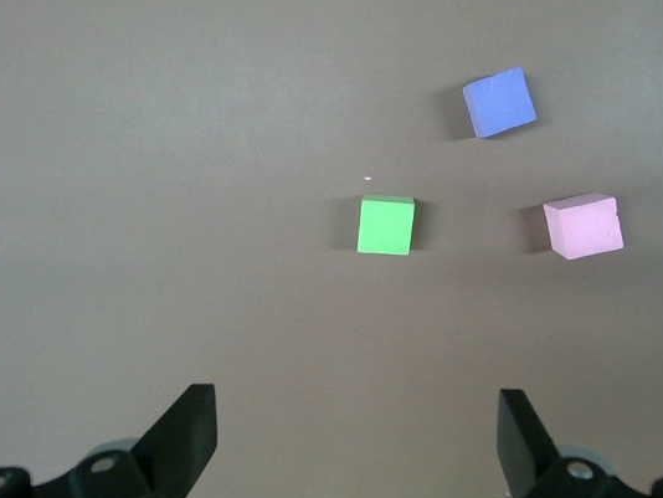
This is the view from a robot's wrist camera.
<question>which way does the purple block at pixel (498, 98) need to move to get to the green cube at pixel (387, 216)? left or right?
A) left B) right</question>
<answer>A</answer>
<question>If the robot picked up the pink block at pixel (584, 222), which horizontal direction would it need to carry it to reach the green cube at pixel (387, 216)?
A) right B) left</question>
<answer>B</answer>
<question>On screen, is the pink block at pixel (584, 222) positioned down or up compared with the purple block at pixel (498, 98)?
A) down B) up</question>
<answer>A</answer>
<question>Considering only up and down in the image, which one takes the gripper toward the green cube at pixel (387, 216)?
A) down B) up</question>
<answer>B</answer>
